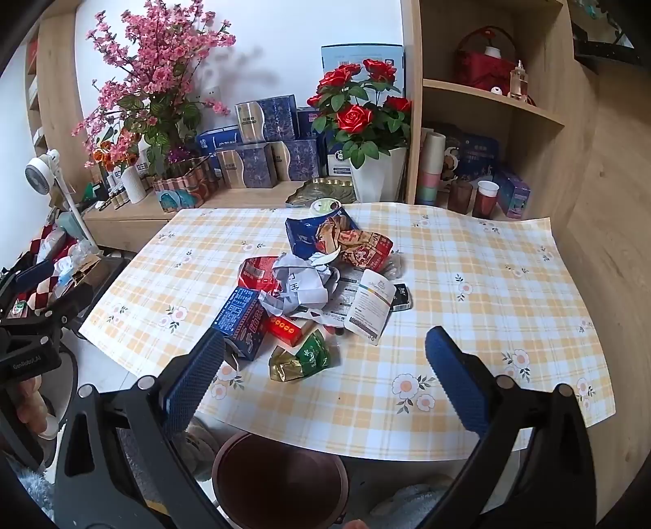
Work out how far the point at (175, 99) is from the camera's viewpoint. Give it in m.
0.752m
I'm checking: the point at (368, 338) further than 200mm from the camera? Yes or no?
Yes
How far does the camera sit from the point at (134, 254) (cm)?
116.4cm
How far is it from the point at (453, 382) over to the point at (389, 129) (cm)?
59.7cm
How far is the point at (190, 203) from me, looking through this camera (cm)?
81.3cm
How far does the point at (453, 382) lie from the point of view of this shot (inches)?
3.2in
